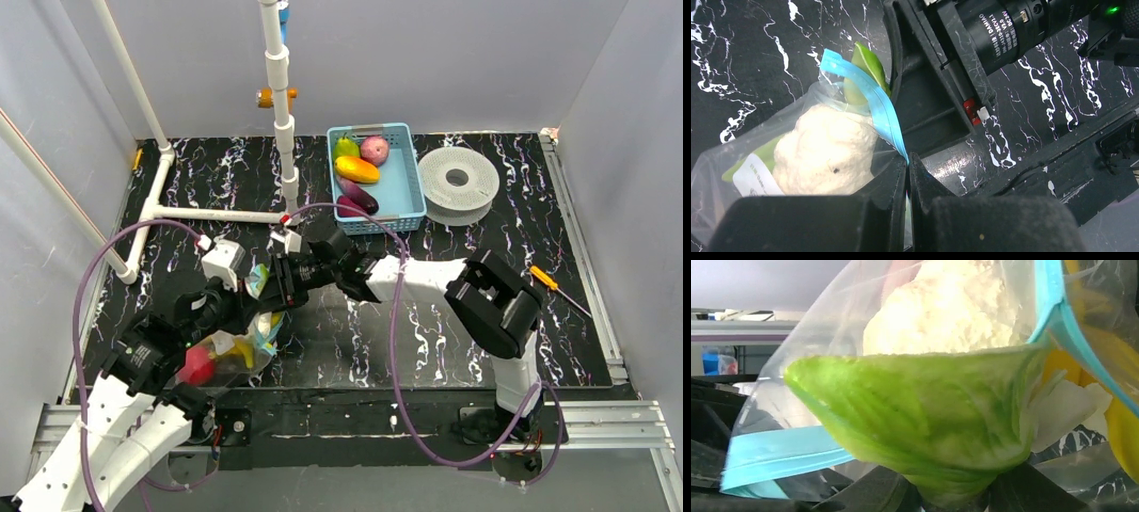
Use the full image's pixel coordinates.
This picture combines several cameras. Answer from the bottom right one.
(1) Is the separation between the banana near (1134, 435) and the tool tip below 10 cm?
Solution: Yes.
